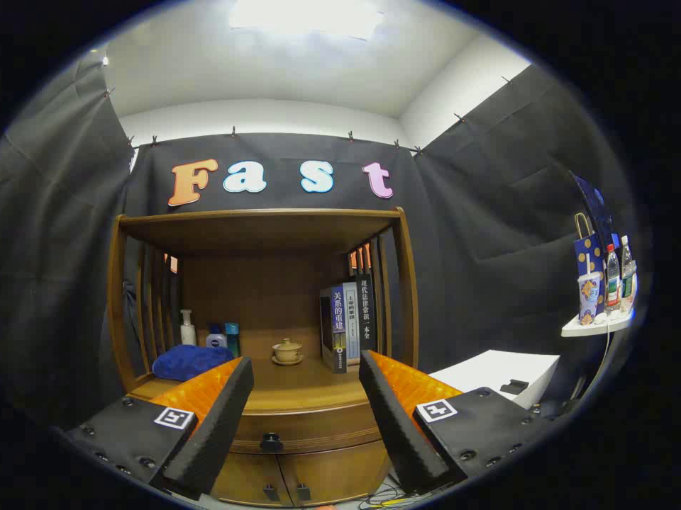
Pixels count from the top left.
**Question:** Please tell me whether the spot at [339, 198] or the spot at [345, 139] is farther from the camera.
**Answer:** The spot at [345, 139].

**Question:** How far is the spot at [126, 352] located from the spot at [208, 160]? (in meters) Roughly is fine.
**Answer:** Around 1.5 m.

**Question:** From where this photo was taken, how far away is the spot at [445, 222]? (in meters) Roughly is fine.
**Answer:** Around 1.5 m.

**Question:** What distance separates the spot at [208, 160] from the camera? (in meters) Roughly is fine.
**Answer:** Around 1.3 m.

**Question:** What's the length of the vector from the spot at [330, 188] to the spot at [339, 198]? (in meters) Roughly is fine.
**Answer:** Around 0.1 m.

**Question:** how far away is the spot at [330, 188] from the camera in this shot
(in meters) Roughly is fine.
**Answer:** Around 1.4 m.

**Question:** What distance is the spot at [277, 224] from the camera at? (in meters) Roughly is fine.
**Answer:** Around 0.5 m.

